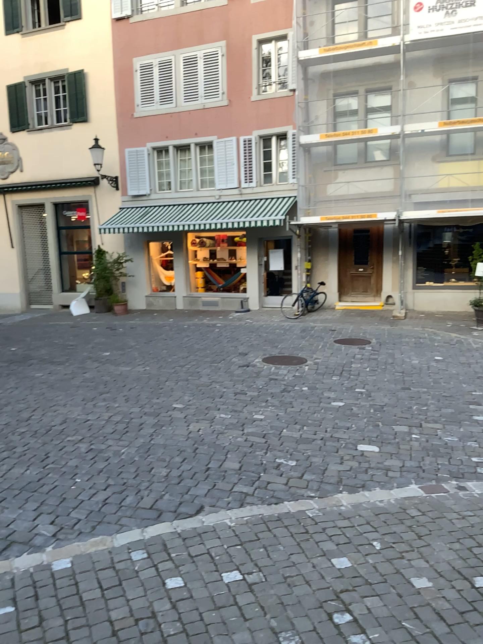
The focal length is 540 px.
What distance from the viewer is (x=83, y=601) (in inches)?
115

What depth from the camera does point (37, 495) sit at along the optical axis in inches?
164

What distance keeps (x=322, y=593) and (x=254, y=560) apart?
50 cm

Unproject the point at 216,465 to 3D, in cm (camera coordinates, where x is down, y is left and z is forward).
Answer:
(132, 21, 472)

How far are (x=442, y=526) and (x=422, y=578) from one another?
0.70 m

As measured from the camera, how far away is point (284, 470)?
4625 mm

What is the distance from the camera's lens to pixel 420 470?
458 centimetres

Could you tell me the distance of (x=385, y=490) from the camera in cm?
423

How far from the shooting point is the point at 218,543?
11.5ft

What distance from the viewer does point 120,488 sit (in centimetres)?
429

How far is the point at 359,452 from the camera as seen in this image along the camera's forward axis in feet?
16.3

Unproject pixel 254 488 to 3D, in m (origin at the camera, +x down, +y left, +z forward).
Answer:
(1.39, -0.11, 4.30)

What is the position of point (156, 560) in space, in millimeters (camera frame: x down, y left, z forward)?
(1511, 519, 3299)

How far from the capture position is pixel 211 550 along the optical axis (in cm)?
340
